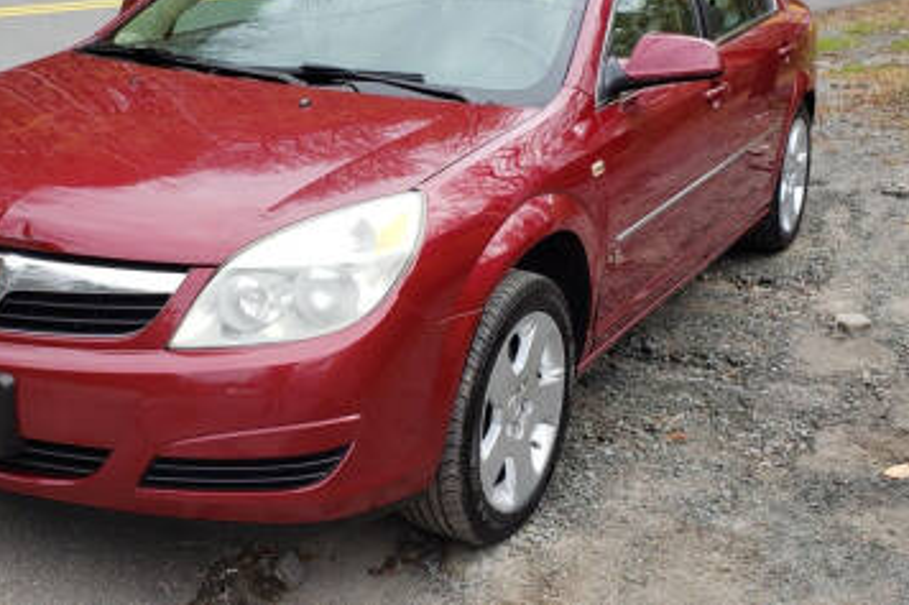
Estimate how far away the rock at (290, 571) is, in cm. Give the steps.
Edge pixels: (280, 556), (301, 585)
Physical size ≈ 8.8 cm
Size in pixels = √((301 − 280)² + (585 − 556)²) = 36 px
Focal length ≈ 1280 px
Distance from the camera = focal length × physical size / size in pixels = 1280 × 8.8 / 36 = 312.9 cm
